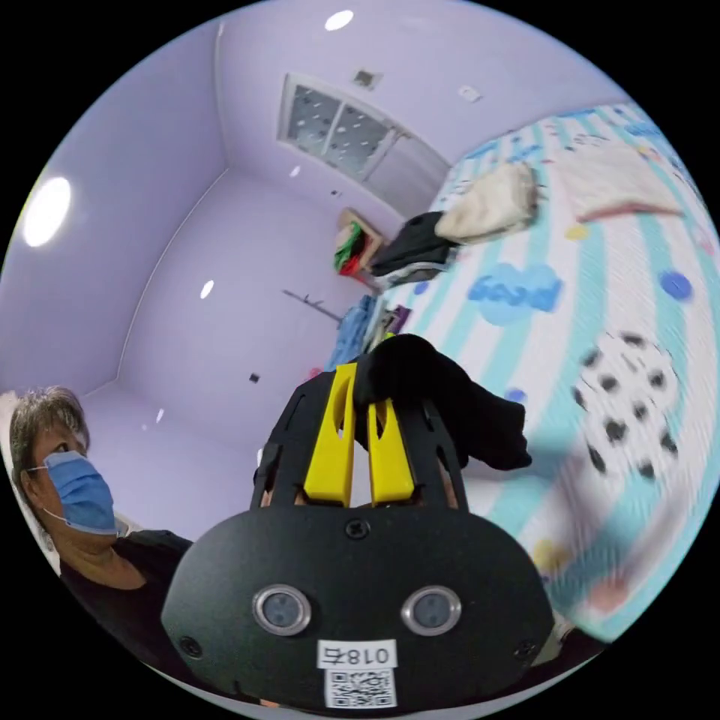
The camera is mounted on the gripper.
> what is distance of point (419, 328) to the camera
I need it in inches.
24 in
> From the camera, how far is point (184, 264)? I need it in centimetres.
204 cm
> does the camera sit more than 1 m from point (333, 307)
yes
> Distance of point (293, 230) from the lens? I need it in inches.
94 in
